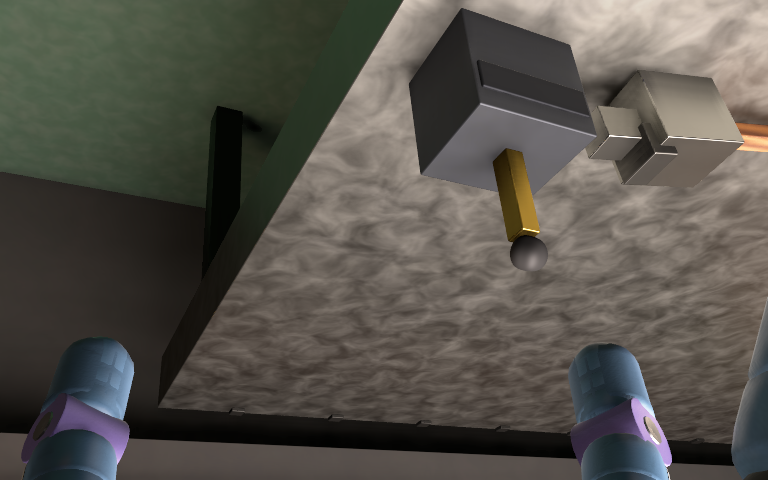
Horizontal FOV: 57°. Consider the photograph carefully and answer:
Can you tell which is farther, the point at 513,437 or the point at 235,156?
the point at 513,437

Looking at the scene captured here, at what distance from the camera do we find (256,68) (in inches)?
70.13

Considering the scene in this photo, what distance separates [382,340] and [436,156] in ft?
2.371

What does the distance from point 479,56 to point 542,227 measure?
1.437ft

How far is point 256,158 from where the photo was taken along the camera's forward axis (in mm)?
2089

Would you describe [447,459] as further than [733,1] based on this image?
Yes

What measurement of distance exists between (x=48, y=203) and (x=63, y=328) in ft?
1.290

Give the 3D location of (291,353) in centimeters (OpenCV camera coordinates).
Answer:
(-17.6, 21.6, 135.6)

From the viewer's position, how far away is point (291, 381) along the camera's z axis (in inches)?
58.47

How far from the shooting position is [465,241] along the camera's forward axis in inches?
41.19

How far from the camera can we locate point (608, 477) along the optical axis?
17.7cm

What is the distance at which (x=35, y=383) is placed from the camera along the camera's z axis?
180.4cm

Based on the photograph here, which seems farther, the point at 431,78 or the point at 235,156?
the point at 235,156

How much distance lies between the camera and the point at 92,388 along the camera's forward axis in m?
0.198

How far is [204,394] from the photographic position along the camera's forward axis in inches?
59.46

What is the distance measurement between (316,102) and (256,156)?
4.155 ft

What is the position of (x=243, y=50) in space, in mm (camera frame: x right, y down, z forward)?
(-340, -459, 1727)

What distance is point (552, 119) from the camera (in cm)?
64.3

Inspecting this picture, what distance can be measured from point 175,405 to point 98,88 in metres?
0.825

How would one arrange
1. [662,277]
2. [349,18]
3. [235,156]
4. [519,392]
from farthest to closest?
[235,156], [519,392], [662,277], [349,18]

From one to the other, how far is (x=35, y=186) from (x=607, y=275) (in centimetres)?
165.6

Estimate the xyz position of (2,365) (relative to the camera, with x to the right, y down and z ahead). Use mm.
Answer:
(-958, 315, 1791)

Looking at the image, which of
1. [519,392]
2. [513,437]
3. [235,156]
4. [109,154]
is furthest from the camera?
[513,437]
